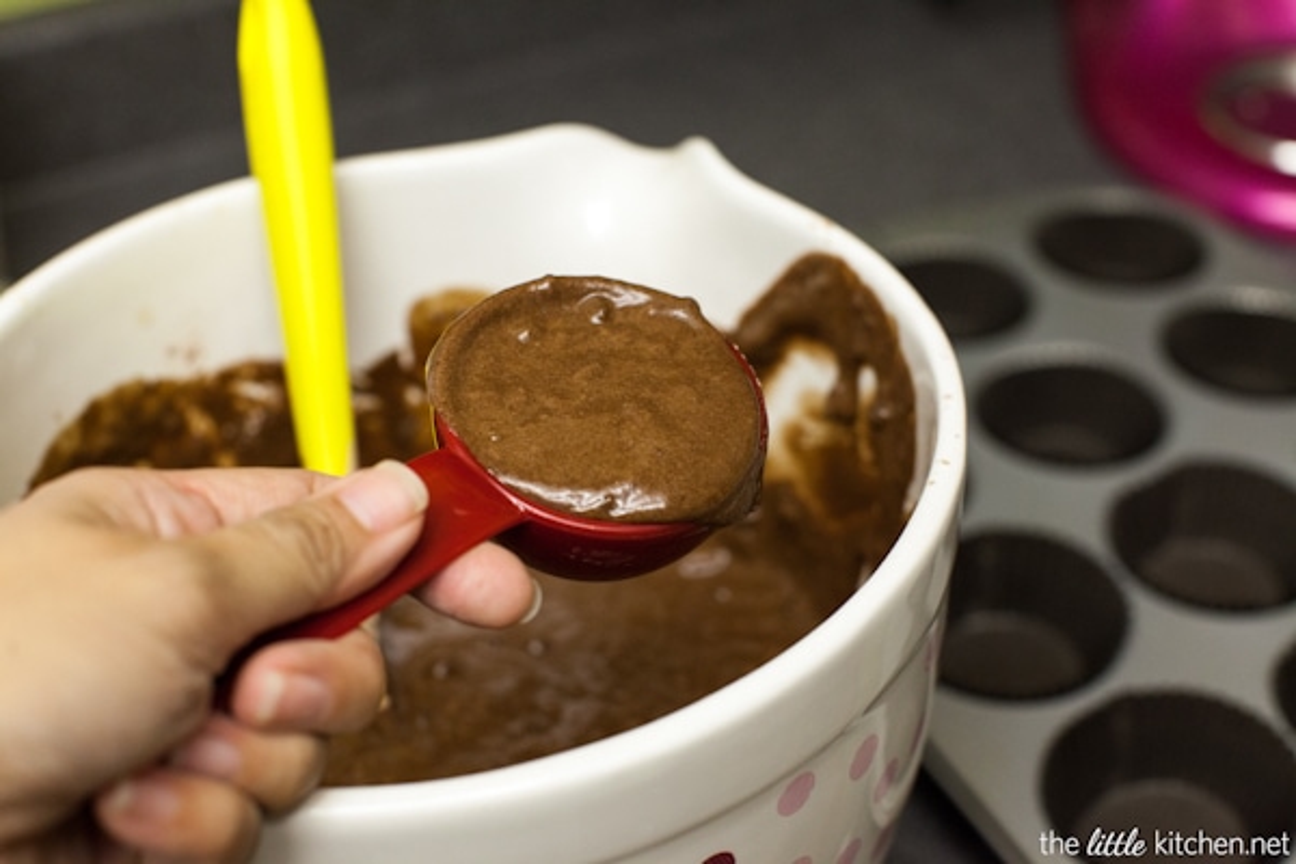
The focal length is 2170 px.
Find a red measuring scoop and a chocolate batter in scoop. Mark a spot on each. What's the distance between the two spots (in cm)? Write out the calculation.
Red measuring scoop: pixel (515, 530), depth ≈ 38.0 cm
Chocolate batter in scoop: pixel (601, 402), depth ≈ 38.9 cm
Gap across the image ≈ 2.7 cm
Depth gap = 38.9 - 38.0 = 0.9 cm
Distance = √(gap across the image² + depth gap²) = √(2.7² + 0.9²) = 2.8 cm
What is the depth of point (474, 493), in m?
0.376
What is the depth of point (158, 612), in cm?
31.5
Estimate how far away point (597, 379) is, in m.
0.394
